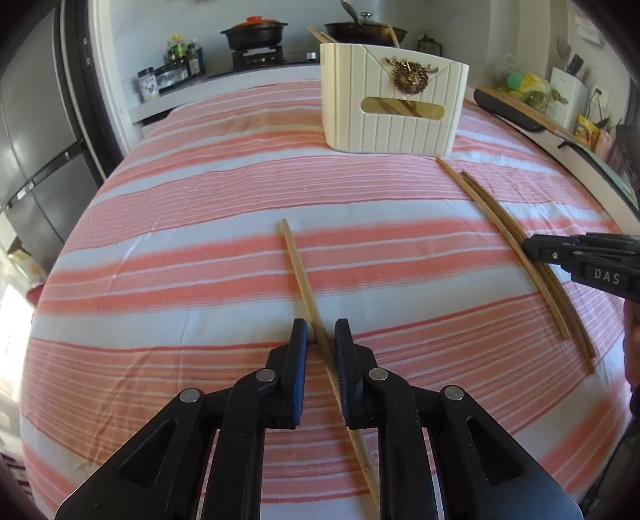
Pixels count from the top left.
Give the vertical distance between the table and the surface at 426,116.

5 cm

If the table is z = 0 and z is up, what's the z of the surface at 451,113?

6 cm

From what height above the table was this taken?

12 cm

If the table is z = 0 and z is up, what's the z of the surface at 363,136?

2 cm

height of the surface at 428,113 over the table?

5 cm

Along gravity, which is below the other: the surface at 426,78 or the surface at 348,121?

the surface at 348,121

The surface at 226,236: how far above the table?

0 cm

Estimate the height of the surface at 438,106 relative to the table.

6 cm

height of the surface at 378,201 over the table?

0 cm

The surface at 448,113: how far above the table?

6 cm

